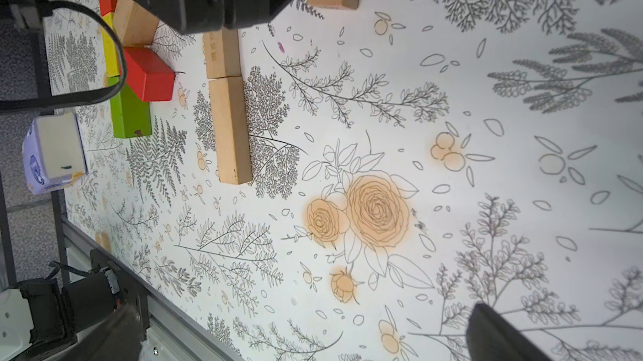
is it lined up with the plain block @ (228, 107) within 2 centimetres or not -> no
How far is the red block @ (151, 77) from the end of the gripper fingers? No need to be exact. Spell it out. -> twenty-seven centimetres
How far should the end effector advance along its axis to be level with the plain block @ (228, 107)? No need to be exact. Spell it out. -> seventeen centimetres
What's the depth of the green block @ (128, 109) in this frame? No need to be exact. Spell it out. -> thirty-five centimetres
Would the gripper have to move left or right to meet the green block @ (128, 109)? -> left
